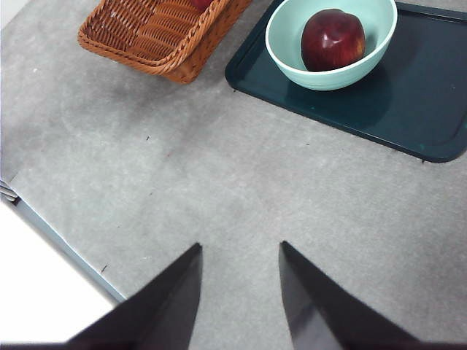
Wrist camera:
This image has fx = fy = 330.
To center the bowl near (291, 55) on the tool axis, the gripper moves 0.056 m right and 0.062 m up.
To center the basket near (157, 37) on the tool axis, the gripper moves 0.116 m left and 0.083 m up.
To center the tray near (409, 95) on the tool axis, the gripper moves 0.162 m right and 0.028 m up.
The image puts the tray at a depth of 0.315 m.
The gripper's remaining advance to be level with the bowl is 0.275 m.
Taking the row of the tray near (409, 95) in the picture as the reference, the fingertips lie below it.
